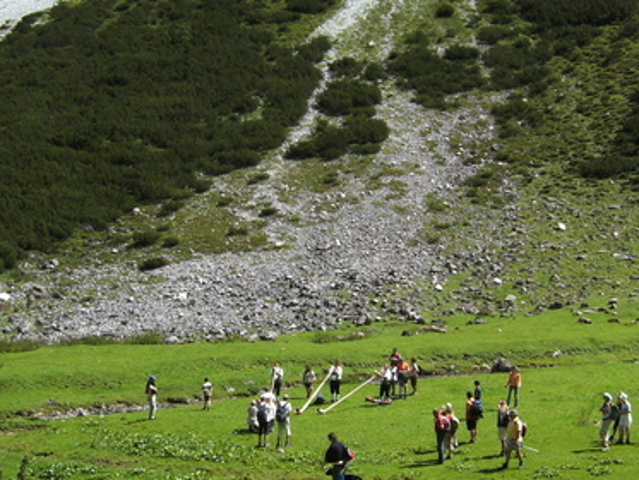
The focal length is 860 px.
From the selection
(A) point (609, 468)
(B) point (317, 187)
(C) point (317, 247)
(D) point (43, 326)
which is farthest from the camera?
(B) point (317, 187)

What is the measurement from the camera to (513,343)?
4558 centimetres

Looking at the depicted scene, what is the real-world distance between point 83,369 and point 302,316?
15207mm

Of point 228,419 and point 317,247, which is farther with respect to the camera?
point 317,247

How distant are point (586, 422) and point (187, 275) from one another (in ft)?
116

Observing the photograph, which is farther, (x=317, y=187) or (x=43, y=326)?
(x=317, y=187)

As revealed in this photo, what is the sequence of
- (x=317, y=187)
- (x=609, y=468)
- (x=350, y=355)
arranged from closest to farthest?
(x=609, y=468)
(x=350, y=355)
(x=317, y=187)

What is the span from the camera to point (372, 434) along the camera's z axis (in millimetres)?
31522

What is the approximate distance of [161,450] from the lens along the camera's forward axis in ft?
98.5

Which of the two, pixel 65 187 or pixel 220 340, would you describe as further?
pixel 65 187

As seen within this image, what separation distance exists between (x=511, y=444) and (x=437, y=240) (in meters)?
39.5

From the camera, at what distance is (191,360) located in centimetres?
4446

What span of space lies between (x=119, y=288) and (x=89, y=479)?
115 ft

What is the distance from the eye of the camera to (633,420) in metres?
31.5

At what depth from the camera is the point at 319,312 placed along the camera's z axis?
5401 cm

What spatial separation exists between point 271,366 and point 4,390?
1280cm

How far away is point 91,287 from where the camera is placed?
60758 millimetres

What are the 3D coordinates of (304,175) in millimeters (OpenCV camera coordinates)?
(-1380, -5780, 78431)

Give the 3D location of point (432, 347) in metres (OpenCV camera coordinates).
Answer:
(6.01, 5.69, 45.53)

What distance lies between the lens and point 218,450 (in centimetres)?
2974

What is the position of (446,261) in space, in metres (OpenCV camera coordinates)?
(9.04, 1.54, 61.36)

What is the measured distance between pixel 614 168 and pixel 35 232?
1877 inches

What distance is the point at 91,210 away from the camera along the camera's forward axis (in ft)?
238
